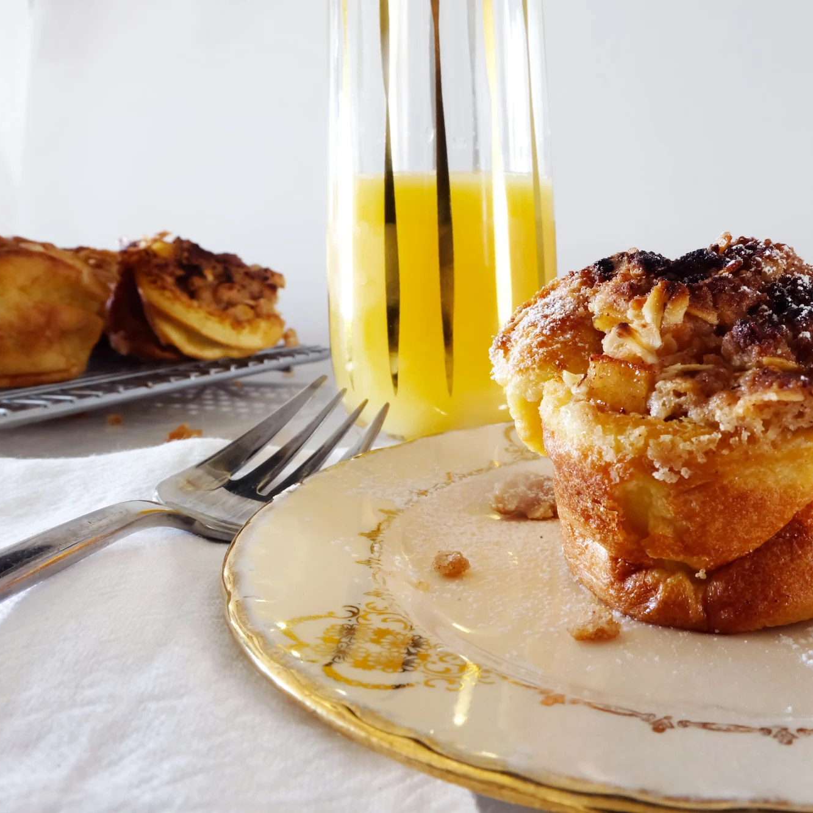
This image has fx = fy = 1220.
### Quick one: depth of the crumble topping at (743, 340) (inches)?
Its depth is about 8 inches.

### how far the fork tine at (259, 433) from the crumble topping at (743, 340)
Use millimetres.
About 125 millimetres, straight-line.

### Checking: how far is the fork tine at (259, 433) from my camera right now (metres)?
I'd say 0.27 metres.

